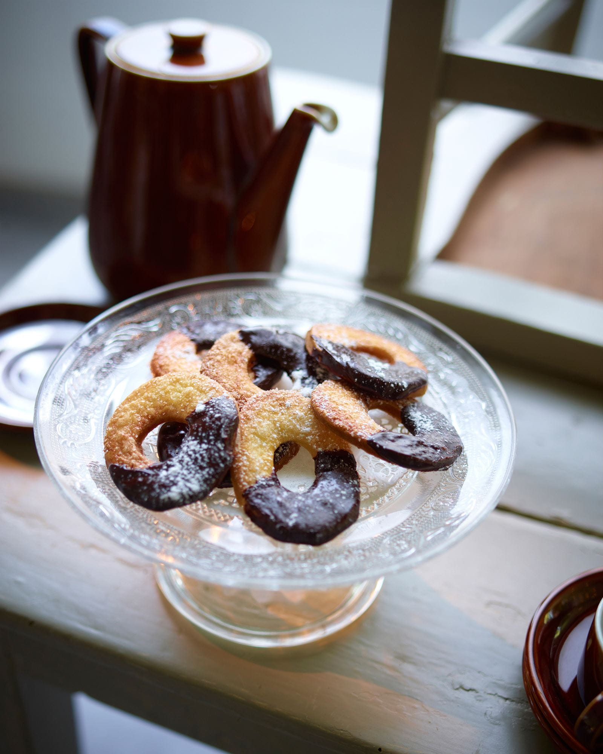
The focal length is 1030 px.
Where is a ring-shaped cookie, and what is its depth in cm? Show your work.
Position in the image: (266, 485)
Edges: (257, 396), (326, 541)
Apparent span = √((326 − 257)² + (541 − 396)²) = 161 px
Actual span ≈ 7.2 cm
Depth = focal length × actual span ÷ apparent span = 1030 × 7.2 ÷ 161 = 46.1 cm
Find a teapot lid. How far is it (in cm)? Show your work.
Position in the image: (187, 51)
Edges: (104, 48), (270, 52)
Apparent span = √((270 − 104)² + (52 − 48)²) = 166 px
Actual span ≈ 9.6 cm
Depth = focal length × actual span ÷ apparent span = 1030 × 9.6 ÷ 166 = 59.6 cm
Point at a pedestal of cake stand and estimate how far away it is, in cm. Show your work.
Position in the image: (266, 610)
Edges: (166, 598), (361, 614)
Apparent span = √((361 − 166)² + (614 − 598)²) = 196 px
Actual span ≈ 9.9 cm
Depth = focal length × actual span ÷ apparent span = 1030 × 9.9 ÷ 196 = 52.0 cm
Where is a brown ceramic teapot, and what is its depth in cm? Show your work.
Position in the image: (186, 152)
Edges: (177, 21), (193, 276)
Apparent span = √((193 − 177)² + (276 − 21)²) = 256 px
Actual span ≈ 15.1 cm
Depth = focal length × actual span ÷ apparent span = 1030 × 15.1 ÷ 256 = 60.8 cm
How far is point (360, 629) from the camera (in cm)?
52.2
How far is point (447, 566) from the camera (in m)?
0.552
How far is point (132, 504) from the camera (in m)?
0.467
